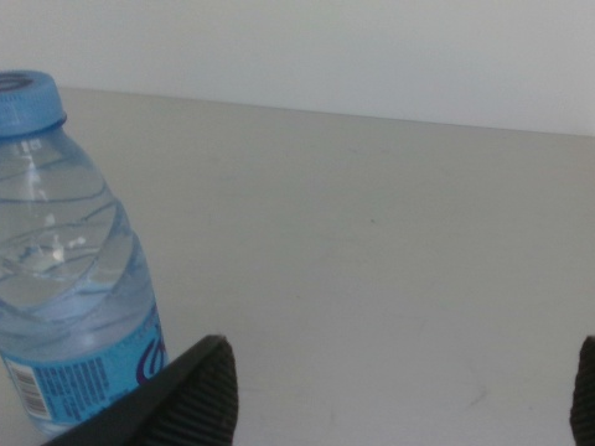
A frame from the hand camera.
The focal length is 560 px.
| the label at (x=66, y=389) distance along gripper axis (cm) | 8.8 |
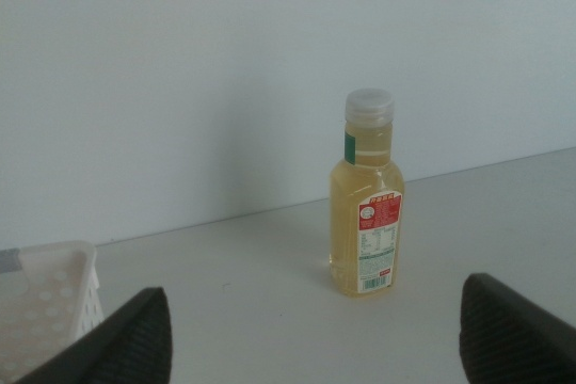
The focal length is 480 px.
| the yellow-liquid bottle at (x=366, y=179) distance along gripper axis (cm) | 27.4 |
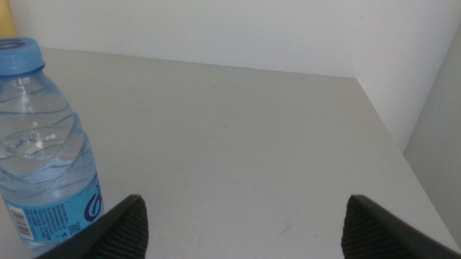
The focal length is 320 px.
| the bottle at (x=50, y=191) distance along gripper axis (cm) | 8.6 |
